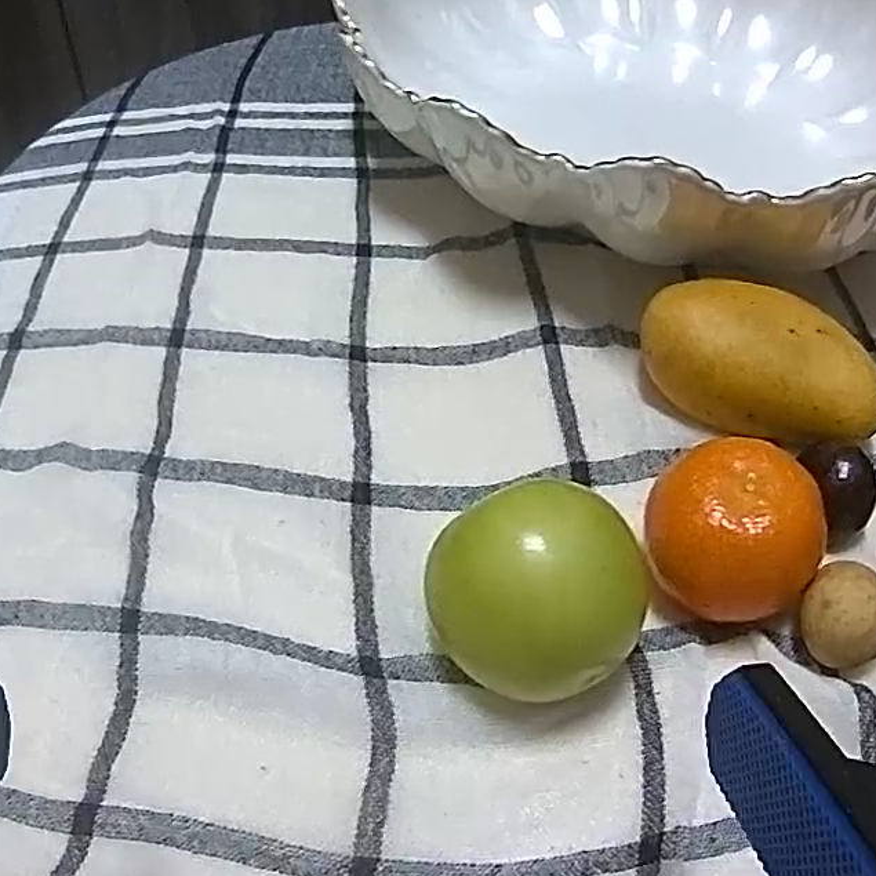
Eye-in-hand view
Which direction on screen, down or up, brings the green apple at pixel x=540, y=577 to the white scalloped bowl at pixel x=678, y=91? up
Given that the mango at pixel x=747, y=359 won't move, must the green apple at pixel x=540, y=577 go left or right to reach it? right
Does sliding the white scalloped bowl at pixel x=678, y=91 across to the mango at pixel x=747, y=359 bring it closer to the camera or take it farther from the camera? closer
Can you tell me if the green apple at pixel x=540, y=577 is right or left of the white scalloped bowl at pixel x=678, y=91 in this shot? left
In this wrist-camera image, is the green apple at pixel x=540, y=577 closer to the camera than the white scalloped bowl at pixel x=678, y=91 or farther from it? closer
With the mango at pixel x=747, y=359 as the fixed target, is the white scalloped bowl at pixel x=678, y=91 moved down or up in the image? down
Is the green apple at pixel x=540, y=577 skinnier than 3 centimeters? no
